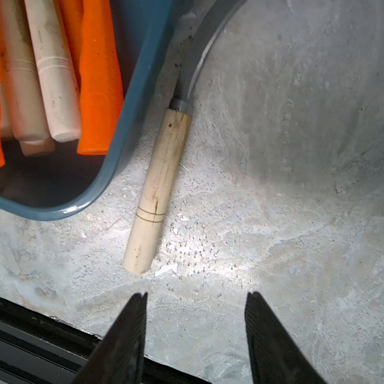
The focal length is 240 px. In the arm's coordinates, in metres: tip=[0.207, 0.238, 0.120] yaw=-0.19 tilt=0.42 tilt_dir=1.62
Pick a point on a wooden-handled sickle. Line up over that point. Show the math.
Wooden-handled sickle: at (157, 186)
Going straight down, the gripper lands at: (206, 225)
Error right in the image ~ -0.037 m
Error up in the image ~ 0.035 m
Image right, in the arm's axes = (cos(yaw), sin(yaw)) = (cos(-0.19), sin(-0.19)) = (0.982, -0.189)
Image up, in the arm's axes = (-sin(yaw), cos(yaw)) = (0.189, 0.982)
Move = error right * image right + error up * image up = -0.037 * (0.982, -0.189) + 0.035 * (0.189, 0.982) = (-0.030, 0.041) m
Goal = tip + move = (0.207, 0.238) + (-0.030, 0.041) = (0.177, 0.279) m
Length of the move = sqrt((-0.030)**2 + 0.041**2) = 0.051 m
Already lined up (within 0.02 m)? 0.051 >= 0.02, so no
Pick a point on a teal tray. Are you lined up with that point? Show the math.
Teal tray: at (140, 71)
Going straight down, the gripper lands at: (206, 225)
Error right in the image ~ -0.034 m
Error up in the image ~ 0.099 m
Image right, in the arm's axes = (cos(yaw), sin(yaw)) = (cos(-0.19), sin(-0.19)) = (0.982, -0.189)
Image up, in the arm's axes = (-sin(yaw), cos(yaw)) = (0.189, 0.982)
Move = error right * image right + error up * image up = -0.034 * (0.982, -0.189) + 0.099 * (0.189, 0.982) = (-0.015, 0.104) m
Goal = tip + move = (0.207, 0.238) + (-0.015, 0.104) = (0.192, 0.342) m
Length of the move = sqrt((-0.015)**2 + 0.104**2) = 0.105 m
Lined up (within 0.02 m)? 0.105 >= 0.02, so no
